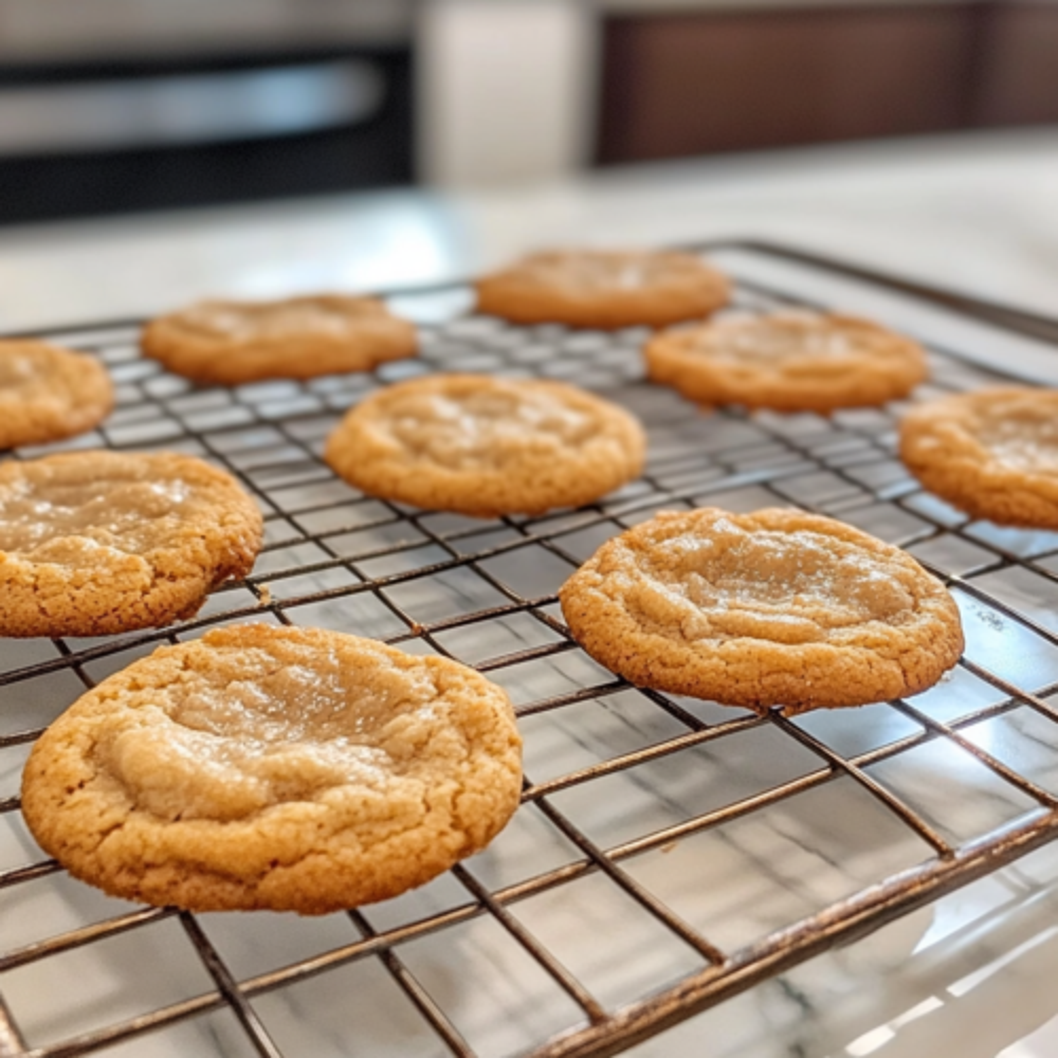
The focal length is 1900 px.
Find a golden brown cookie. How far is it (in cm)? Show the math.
Location: (276, 773)
Edge pixels: (22, 794), (517, 756)
Size in the image = √((517 - 22)² + (794 - 756)²) = 496 px
Real size ≈ 8.4 cm
Distance = focal length × real size / size in the image = 1900 × 8.4 / 496 = 32.2 cm
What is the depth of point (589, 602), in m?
0.36
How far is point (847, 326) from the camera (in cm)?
46.5
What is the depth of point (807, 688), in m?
0.34
